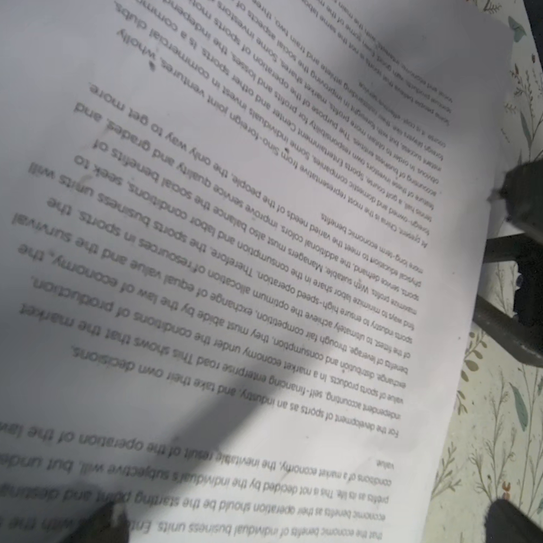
does the gripper's pointing line pass within 2 cm of the text at (235, 302)
=> no
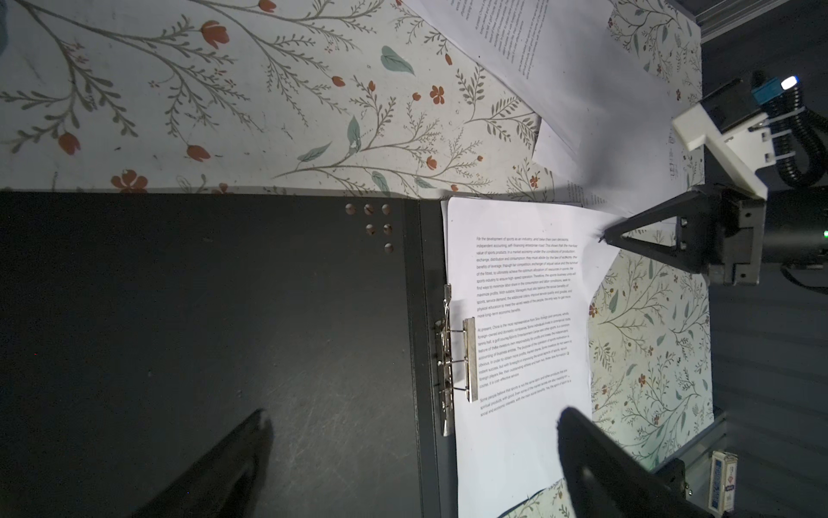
does the gripper's pointing line pass within 4 cm of the metal clip at (468, 354)
=> no
